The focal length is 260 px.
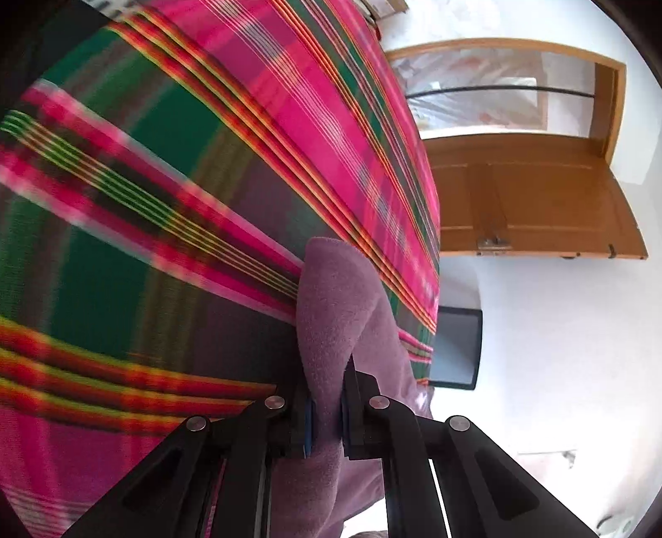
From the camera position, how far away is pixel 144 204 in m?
0.077

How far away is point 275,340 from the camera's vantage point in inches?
5.46

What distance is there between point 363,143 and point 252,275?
19.6 cm

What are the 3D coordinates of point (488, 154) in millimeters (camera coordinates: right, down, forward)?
(1037, -779, 1350)

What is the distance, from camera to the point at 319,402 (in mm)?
87

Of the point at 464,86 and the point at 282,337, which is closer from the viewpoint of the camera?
the point at 282,337

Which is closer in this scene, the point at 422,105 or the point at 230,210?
the point at 230,210

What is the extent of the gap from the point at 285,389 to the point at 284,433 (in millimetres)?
21

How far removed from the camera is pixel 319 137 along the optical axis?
0.179 meters

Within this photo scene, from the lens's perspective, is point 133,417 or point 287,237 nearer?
point 133,417

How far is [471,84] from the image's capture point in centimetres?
115.3

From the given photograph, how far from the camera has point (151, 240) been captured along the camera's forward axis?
0.080m

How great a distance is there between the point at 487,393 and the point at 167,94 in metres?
1.471

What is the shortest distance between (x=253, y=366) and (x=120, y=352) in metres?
0.071

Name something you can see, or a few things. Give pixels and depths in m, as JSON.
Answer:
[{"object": "striped cloth", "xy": [165, 207], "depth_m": 0.085}, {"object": "dark flat panel", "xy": [457, 348], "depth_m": 1.170}, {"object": "purple garment", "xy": [332, 306], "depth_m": 0.115}, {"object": "wooden door", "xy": [532, 198], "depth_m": 1.062}]

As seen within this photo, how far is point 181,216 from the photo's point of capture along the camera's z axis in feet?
0.300

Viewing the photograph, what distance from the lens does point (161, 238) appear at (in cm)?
8.4

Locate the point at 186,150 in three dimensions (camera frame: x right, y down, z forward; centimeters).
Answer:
(-6.2, -5.2, 9.1)
